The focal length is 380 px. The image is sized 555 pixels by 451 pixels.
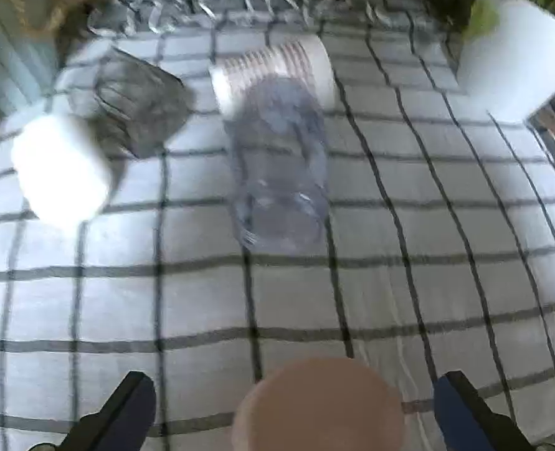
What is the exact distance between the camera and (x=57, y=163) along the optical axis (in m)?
0.226

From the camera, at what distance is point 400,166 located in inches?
12.81

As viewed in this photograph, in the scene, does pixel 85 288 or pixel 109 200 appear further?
pixel 109 200

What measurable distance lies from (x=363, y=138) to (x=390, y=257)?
0.123 metres

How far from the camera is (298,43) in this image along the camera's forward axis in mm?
301

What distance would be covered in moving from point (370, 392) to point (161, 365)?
147 millimetres

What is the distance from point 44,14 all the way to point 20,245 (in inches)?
8.79

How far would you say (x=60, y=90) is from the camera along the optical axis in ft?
1.150

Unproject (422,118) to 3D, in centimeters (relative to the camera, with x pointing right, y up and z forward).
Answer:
(14.7, 11.3, 36.5)

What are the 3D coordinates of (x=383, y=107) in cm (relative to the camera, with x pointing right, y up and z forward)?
(10.5, 12.2, 36.6)

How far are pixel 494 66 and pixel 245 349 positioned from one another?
0.381 metres

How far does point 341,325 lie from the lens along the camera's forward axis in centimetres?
24.3

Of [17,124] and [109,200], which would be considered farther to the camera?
[17,124]

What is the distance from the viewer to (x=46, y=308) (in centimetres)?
23.0

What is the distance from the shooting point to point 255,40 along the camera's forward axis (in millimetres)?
410

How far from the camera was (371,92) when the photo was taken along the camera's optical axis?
0.377 meters

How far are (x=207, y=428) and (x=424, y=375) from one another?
0.145 meters

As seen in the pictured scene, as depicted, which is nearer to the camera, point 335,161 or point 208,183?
point 208,183

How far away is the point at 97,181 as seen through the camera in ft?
0.801

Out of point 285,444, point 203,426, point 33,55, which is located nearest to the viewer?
point 285,444

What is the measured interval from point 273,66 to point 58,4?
235mm

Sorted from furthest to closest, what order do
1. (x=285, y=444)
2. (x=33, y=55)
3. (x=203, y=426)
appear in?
1. (x=33, y=55)
2. (x=203, y=426)
3. (x=285, y=444)

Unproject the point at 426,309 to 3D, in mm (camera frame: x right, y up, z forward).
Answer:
(106, -58, 254)
